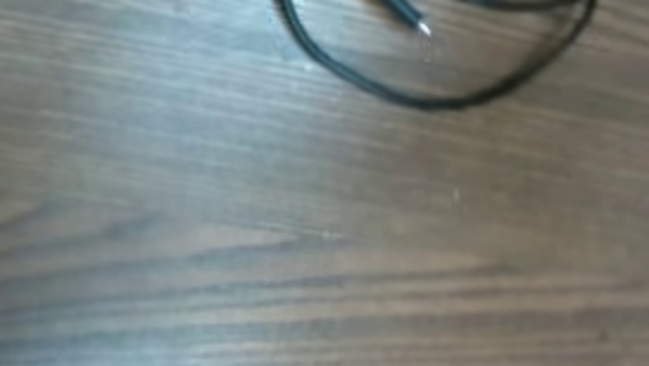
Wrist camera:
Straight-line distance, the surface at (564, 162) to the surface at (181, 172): 19.1 centimeters.
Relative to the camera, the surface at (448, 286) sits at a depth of 39.8 centimeters.
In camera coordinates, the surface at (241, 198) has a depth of 36.2 centimeters.
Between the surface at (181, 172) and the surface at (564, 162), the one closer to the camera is the surface at (181, 172).
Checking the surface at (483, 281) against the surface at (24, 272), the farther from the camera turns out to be the surface at (483, 281).
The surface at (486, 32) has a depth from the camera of 38.7 centimeters.
